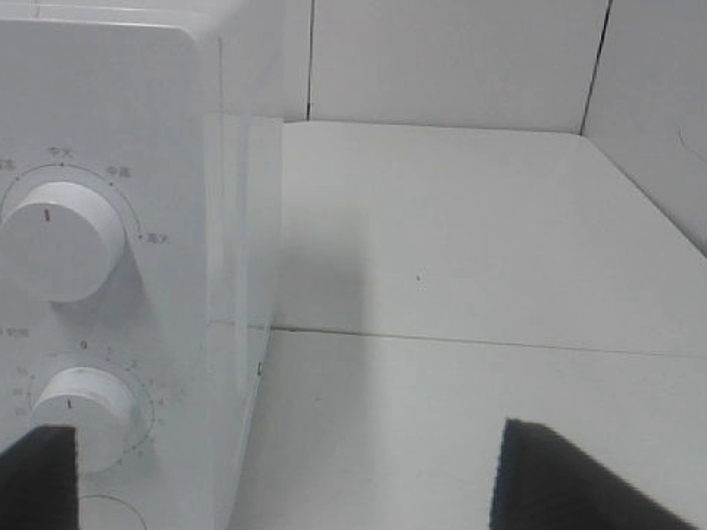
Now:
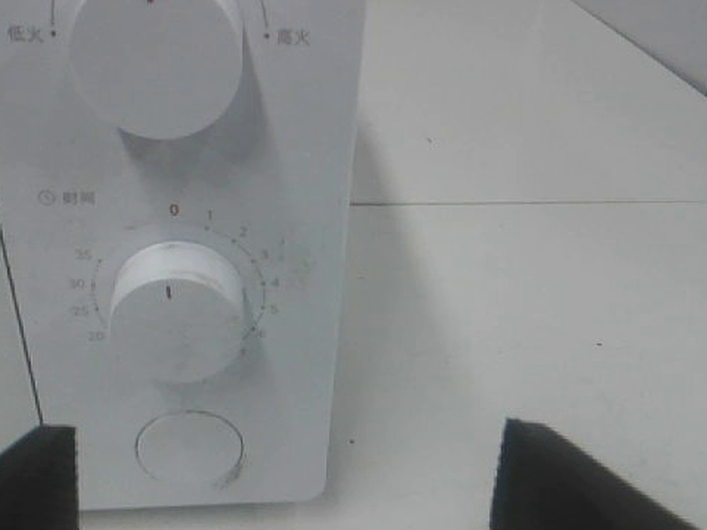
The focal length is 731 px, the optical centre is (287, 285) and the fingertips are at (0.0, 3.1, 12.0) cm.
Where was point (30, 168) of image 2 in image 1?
out of view
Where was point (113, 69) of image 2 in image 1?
[26, 258]
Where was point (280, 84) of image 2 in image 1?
[151, 267]
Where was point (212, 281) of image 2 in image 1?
[101, 398]
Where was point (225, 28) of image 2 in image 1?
[95, 236]
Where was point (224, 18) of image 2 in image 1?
[93, 230]
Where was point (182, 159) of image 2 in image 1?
[87, 311]
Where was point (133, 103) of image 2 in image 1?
[39, 278]
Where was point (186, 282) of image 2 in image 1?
[81, 398]
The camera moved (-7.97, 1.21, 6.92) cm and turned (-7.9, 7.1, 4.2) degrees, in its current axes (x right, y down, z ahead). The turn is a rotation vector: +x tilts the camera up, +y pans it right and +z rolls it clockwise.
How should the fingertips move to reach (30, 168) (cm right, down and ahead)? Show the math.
Same point in image 1: out of view, so can't triangulate
Depth by eye: about 18.8 cm
Right of the camera = (x - centre x) * depth / focal length = (30 - 287) * 18.8 / 731 = -6.6 cm
Down from the camera = (y - centre y) * depth / focal length = (168 - 285) * 18.8 / 731 = -3.0 cm
From the fingertips = (right, down, depth) - fingertips = (-6.6, -3.0, 18.8) - (0.0, 3.1, 12.0) = (-6.6, -6.1, 6.8) cm
Between the fingers? no
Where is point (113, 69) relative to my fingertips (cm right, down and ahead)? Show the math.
Same point in image 1: (26, 258)
Lens distortion: small
Corrected for the turn = (26, 258) rotated by (7.9, -7.1, -4.2) degrees = (-91, 176)
Parallax in x = -91 - 113 = -204 px
Pixels from centre = -91 - 287 = -378 px
Depth = (focal length * move right - pixels from centre * move ahead) / parallax = (731 * (-7.97) - (-378) * 6.92) / (-204) = (-5826.07 - (-2615.76)) / (-204) = -3210.31 / (-204) = 15.7 cm
Right of the camera = (x - centre x) * depth / focal length = (113 - 287) * 15.7 / 731 = -3.7 cm
Down from the camera = (y - centre y) * depth / focal length = (69 - 285) * 15.7 / 731 = -4.6 cm
From the fingertips = (right, down, depth) - fingertips = (-3.7, -4.6, 15.7) - (0.0, 3.1, 12.0) = (-3.7, -7.7, 3.7) cm
Between the fingers? no
